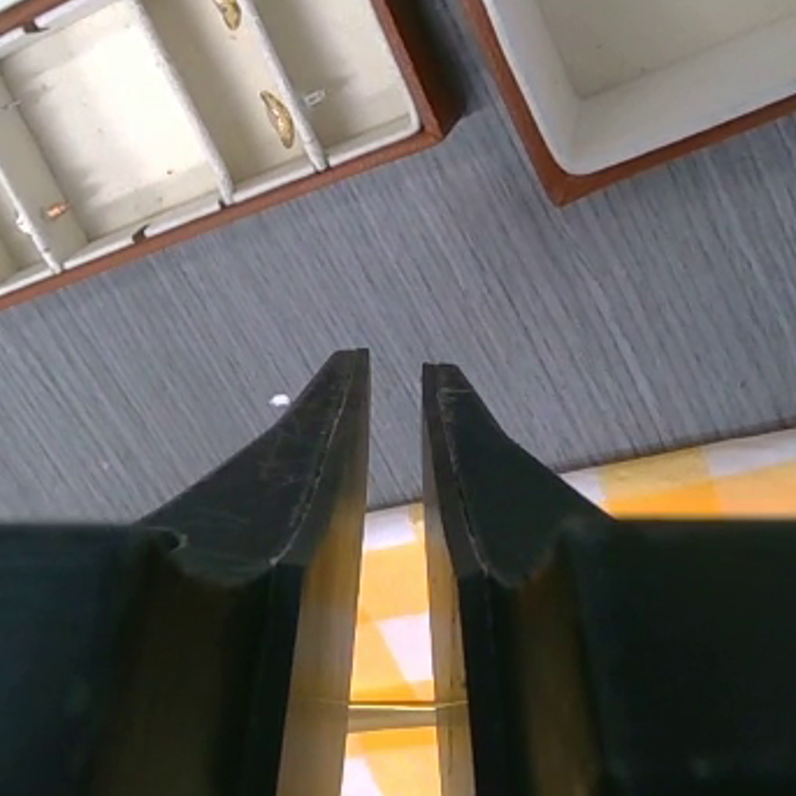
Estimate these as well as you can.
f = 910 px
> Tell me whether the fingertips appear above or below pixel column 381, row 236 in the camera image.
below
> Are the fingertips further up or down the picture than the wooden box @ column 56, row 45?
down
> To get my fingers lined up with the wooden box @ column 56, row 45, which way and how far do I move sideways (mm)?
left: 83 mm
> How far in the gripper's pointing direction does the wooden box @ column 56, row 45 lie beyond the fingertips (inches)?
4.0 in
